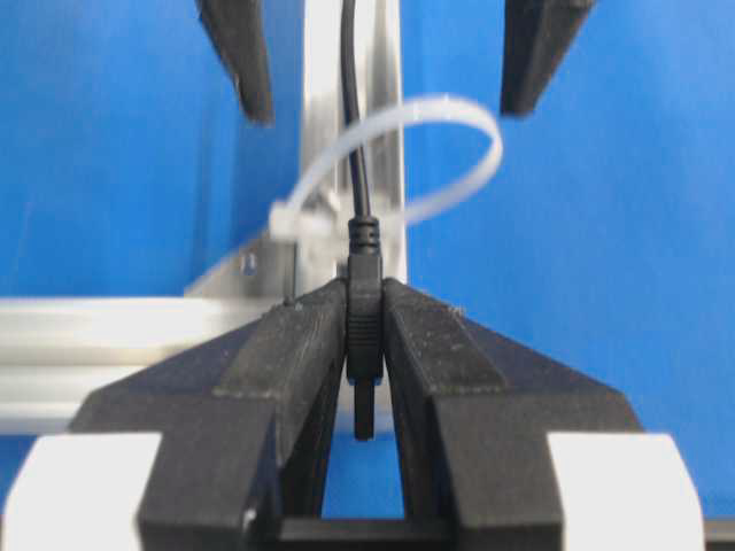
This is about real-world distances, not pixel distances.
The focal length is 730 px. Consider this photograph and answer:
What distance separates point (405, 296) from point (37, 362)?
10.1 centimetres

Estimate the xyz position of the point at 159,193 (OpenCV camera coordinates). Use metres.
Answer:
(-0.061, -0.024, 0.228)

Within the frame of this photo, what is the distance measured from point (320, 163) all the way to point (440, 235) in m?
0.066

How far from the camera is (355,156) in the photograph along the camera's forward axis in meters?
0.167

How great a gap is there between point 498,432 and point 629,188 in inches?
7.36

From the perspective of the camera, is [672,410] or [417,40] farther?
[417,40]

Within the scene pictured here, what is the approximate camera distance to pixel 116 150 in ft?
0.766

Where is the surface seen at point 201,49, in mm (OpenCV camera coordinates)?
(-53, -76, 251)

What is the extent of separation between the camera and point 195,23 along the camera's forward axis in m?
0.255

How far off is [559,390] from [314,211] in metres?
0.121

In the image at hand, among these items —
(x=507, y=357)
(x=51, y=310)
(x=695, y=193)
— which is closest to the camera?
(x=507, y=357)

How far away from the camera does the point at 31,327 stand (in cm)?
18.3

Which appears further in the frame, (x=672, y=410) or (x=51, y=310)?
(x=672, y=410)

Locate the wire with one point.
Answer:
(350, 115)

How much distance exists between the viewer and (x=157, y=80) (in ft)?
0.804

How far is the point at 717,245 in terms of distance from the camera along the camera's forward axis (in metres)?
0.229

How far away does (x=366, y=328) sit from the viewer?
150mm

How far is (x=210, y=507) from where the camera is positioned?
6.1 cm
